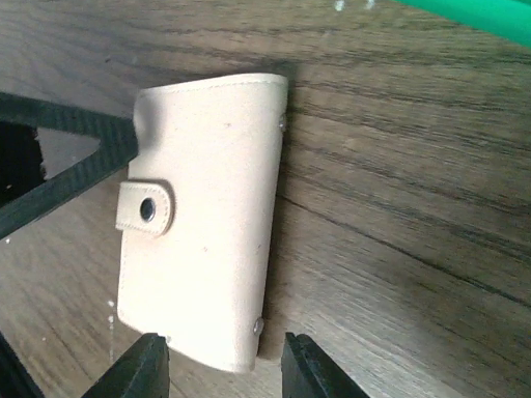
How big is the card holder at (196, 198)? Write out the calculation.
Actual span ≈ 10.6 cm
Opposite edges: (180, 352), (210, 79)
Span in pixels = √((210 - 180)² + (352 - 79)²) = 275 px
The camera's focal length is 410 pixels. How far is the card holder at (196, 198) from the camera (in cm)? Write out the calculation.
Distance from the camera = focal length · actual span / span in pixels = 410 · 10.6 / 275 = 15.8 cm
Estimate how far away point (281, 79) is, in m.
0.140
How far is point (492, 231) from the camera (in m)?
0.106
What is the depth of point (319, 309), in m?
0.137
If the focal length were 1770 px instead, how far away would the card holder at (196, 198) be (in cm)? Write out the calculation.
Distance from the camera = focal length · actual span / span in pixels = 1770 · 10.6 / 275 = 68.2 cm
